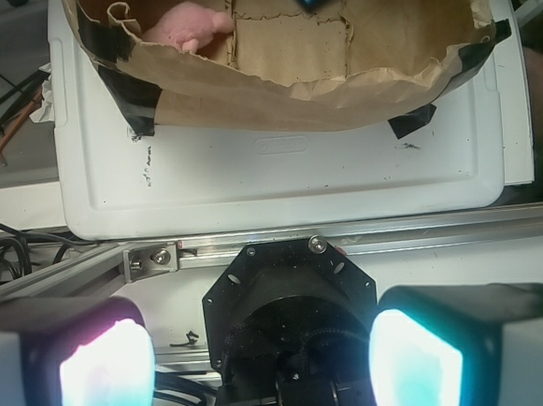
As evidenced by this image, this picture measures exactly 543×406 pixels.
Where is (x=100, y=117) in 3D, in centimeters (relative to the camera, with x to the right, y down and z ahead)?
(-17.1, -8.7, 29.5)

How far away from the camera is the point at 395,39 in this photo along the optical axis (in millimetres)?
292

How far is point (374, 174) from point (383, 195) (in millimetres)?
22

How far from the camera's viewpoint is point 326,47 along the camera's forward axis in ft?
0.95

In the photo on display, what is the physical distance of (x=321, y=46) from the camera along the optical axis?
289 millimetres

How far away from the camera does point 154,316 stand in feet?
0.97

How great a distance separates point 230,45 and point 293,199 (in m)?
0.15

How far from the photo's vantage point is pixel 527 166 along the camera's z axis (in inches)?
11.81

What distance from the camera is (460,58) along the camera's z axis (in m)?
0.16

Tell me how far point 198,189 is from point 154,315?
5.23 inches

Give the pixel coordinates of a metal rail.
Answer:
[414, 231]

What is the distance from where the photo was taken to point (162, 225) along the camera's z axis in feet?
0.95

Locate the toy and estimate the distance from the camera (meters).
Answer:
[186,28], 0.256 meters

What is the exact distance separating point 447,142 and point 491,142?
0.150 ft

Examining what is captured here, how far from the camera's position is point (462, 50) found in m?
0.16

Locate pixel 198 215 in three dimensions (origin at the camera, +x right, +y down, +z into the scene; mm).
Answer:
(-69, 12, 293)
